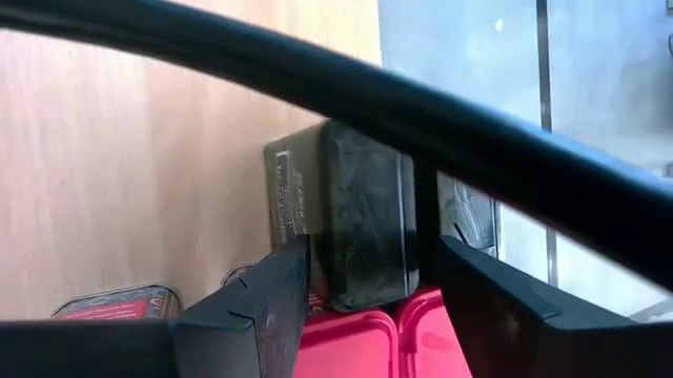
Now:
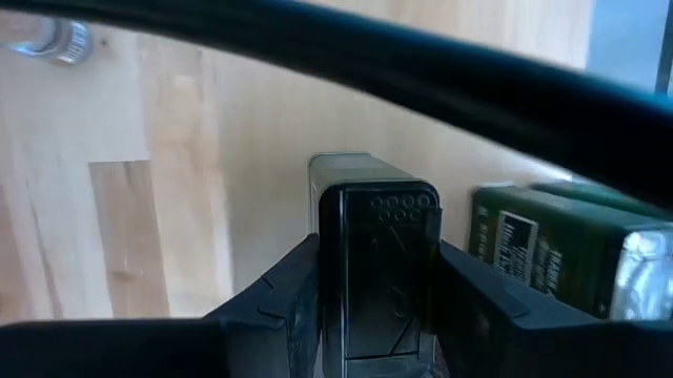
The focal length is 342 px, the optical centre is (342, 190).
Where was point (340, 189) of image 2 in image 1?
moved
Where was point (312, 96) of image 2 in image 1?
[36, 38]
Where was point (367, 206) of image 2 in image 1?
moved
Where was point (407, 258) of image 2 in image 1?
moved
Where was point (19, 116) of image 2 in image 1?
out of view
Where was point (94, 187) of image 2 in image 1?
out of view
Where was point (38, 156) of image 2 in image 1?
out of view
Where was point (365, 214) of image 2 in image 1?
moved
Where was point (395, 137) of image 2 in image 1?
[159, 89]
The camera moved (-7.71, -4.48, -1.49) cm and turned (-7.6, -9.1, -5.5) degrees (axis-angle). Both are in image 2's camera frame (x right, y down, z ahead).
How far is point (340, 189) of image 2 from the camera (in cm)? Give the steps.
Match in image 1: it moved, so can't triangulate
Depth by eye ≈ 8.4 cm
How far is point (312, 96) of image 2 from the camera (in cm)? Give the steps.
Match in image 1: (36, 38)
Lens distortion: small
Corrected for the turn = (36, 38) rotated by (7.6, 9.1, 5.5) degrees = (122, -24)
Parallax in x = 122 − 312 = -190 px
Pixels from centre = 122 − 342 = -220 px
Depth = (focal length × move right − pixels from centre × move ahead) ÷ parallax = (342 × (-7.71) − (-220) × (-1.49)) ÷ (-190) = (-2636.82 − 327.8) ÷ (-190) = -2964.62 ÷ (-190) = 15.6 cm
